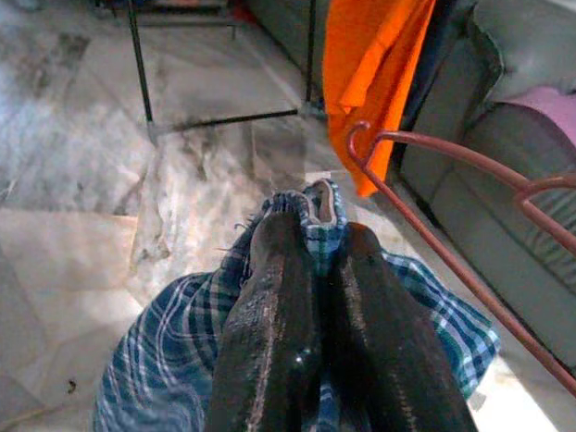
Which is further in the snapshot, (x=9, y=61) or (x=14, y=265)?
(x=9, y=61)

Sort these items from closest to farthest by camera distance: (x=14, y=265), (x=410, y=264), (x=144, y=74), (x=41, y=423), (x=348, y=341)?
(x=348, y=341) → (x=410, y=264) → (x=41, y=423) → (x=14, y=265) → (x=144, y=74)

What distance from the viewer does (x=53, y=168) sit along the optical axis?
97.7 centimetres

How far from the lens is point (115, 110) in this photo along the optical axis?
3.825 ft

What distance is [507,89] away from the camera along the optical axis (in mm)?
833

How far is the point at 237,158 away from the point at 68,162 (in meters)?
0.458

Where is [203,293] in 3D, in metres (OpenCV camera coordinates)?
(-0.029, 0.027, 0.130)

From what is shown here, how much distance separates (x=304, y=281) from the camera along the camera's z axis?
0.216 ft

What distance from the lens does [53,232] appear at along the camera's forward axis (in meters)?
0.866

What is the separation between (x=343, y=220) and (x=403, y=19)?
0.640 metres

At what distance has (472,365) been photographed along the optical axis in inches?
4.32

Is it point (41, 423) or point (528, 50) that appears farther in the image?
point (528, 50)

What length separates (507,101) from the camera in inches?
32.46

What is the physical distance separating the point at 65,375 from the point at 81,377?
2.9cm

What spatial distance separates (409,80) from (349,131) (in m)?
0.162

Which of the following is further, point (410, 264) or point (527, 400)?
point (527, 400)

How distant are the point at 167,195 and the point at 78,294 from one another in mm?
326

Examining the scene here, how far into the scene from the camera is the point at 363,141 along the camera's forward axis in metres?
0.778

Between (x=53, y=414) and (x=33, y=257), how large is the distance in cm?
34.1

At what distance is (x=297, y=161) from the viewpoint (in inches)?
47.35

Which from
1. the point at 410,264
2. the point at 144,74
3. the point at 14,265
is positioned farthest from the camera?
the point at 144,74

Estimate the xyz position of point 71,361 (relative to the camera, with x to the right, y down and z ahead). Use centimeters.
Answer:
(-41.4, 27.9, 71.5)

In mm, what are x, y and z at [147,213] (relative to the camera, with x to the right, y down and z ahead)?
(-355, -7, 951)
